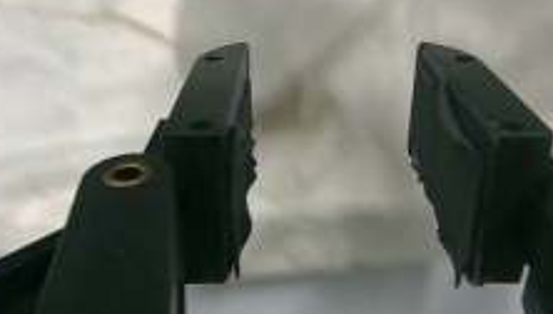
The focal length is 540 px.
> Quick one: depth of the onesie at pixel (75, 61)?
Roughly 0.22 metres
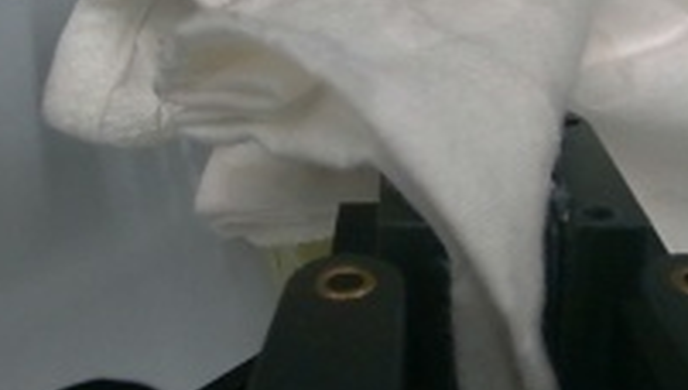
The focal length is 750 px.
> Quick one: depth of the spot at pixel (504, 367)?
Roughly 0.08 metres
